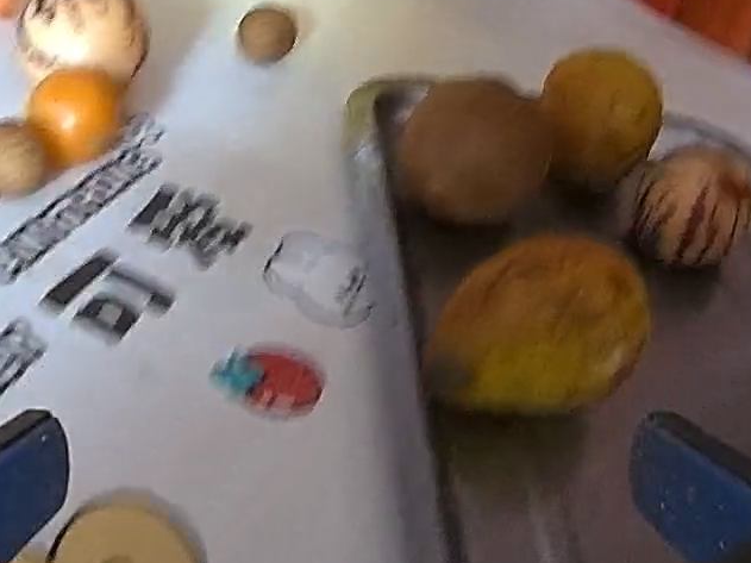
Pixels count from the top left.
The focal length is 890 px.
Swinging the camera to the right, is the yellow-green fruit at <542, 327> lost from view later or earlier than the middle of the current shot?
Later.
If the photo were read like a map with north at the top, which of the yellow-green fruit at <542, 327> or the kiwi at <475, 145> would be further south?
The yellow-green fruit.
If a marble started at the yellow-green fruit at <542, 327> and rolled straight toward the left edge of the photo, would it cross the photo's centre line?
Yes.
